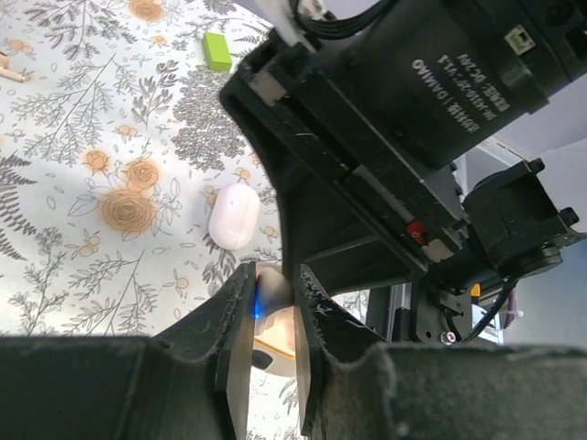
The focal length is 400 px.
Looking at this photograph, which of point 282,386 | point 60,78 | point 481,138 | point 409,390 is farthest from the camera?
point 60,78

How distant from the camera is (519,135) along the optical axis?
0.661m

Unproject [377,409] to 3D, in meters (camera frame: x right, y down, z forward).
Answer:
(0.007, 0.015, 0.031)

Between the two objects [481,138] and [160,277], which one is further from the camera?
[160,277]

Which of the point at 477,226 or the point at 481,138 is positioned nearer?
the point at 481,138

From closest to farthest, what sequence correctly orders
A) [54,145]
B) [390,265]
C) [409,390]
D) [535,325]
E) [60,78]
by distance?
[409,390] < [390,265] < [54,145] < [60,78] < [535,325]

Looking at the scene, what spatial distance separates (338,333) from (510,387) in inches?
2.09

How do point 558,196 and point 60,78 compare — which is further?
point 60,78

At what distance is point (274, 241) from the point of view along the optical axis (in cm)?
37.4

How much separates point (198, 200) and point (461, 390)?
0.346 m

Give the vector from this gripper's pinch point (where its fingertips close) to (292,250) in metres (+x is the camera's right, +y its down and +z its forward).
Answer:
(0.007, -0.007, 0.029)

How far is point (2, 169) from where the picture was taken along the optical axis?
299 millimetres

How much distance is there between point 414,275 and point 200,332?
0.097 m

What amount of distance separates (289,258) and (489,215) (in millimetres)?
238

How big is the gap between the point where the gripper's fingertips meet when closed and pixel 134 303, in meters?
0.186

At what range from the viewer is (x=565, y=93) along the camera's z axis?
59.5cm

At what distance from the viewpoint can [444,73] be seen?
0.114 m

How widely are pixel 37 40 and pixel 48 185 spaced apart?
0.170 m

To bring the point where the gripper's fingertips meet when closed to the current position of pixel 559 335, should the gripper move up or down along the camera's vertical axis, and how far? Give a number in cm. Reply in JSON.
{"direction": "down", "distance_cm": 11.8}

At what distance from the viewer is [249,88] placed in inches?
4.89

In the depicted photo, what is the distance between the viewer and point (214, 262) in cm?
33.6

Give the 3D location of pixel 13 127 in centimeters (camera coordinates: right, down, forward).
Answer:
(-23.5, -7.7, 32.0)

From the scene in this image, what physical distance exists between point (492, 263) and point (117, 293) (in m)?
0.317

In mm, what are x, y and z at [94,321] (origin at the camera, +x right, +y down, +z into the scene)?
(-141, 72, 273)

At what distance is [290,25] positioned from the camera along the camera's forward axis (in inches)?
4.69

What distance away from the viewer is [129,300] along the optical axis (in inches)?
11.44

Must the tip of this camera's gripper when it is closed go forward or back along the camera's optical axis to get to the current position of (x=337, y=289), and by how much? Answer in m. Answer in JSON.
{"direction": "forward", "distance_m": 0.036}
